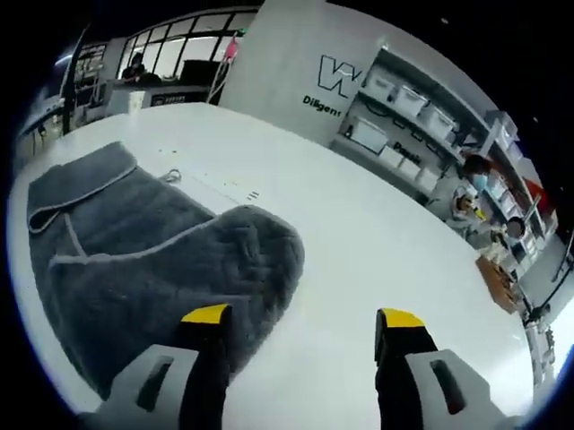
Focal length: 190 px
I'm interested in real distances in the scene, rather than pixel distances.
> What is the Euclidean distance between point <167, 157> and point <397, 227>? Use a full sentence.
In the real scene, point <167, 157> and point <397, 227> are separated by 54.5 cm, point to point.
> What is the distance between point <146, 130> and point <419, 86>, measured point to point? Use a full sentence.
From point <146, 130> to point <419, 86> it is 245.1 cm.
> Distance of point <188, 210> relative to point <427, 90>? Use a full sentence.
A straight line from point <427, 90> to point <188, 210> would be 241.0 cm long.
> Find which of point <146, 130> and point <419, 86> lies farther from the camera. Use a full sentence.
Looking at point <146, 130> and point <419, 86>, the one further back is point <419, 86>.
